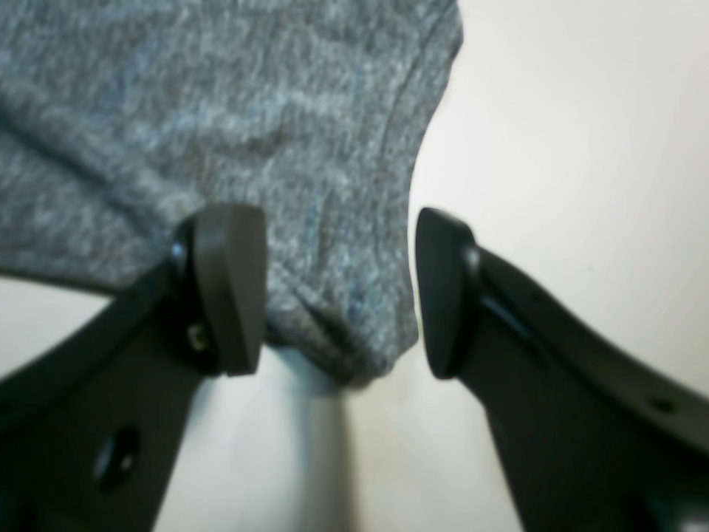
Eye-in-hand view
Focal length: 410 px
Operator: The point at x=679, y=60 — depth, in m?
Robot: 0.265
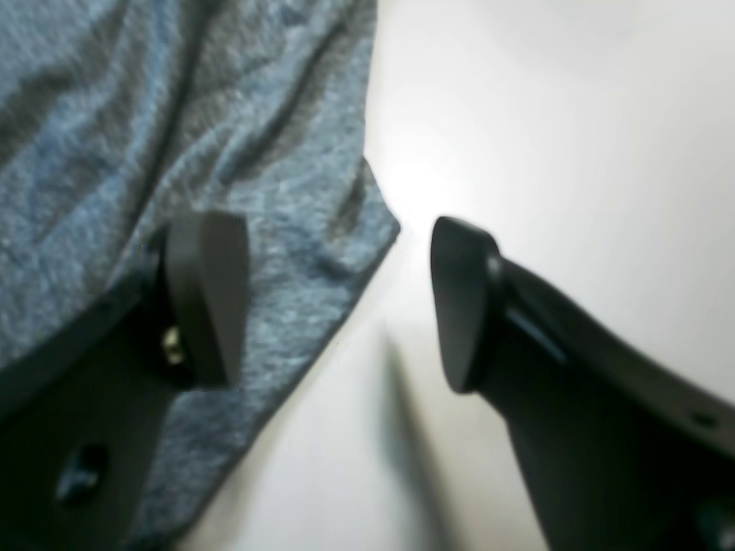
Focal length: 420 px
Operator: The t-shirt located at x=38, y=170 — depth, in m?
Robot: 0.167
